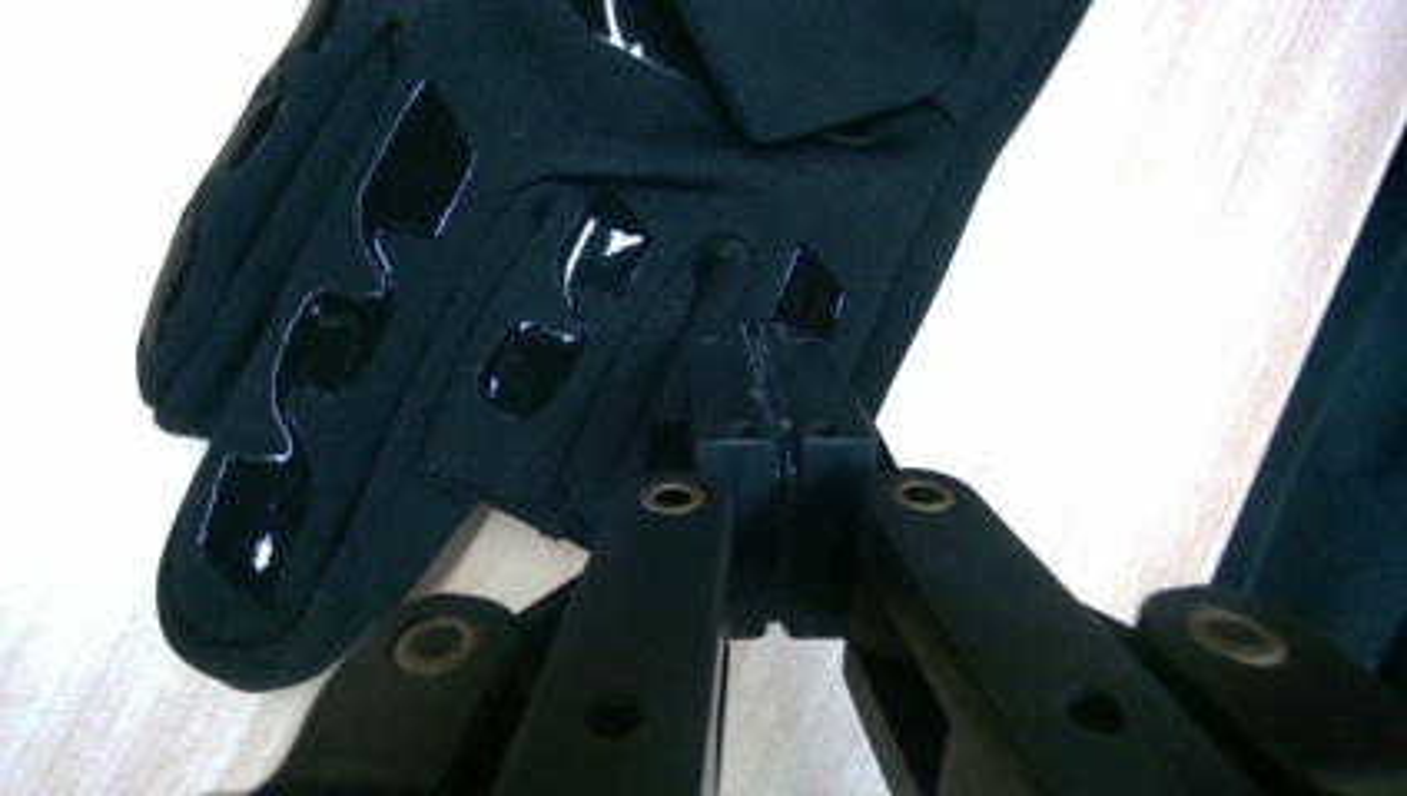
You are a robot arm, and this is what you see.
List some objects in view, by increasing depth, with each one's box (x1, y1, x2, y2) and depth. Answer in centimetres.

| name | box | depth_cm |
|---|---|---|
| dark fabric | [139, 0, 1085, 690] | 9.3 |
| dark fabric | [1218, 149, 1407, 670] | 17.3 |

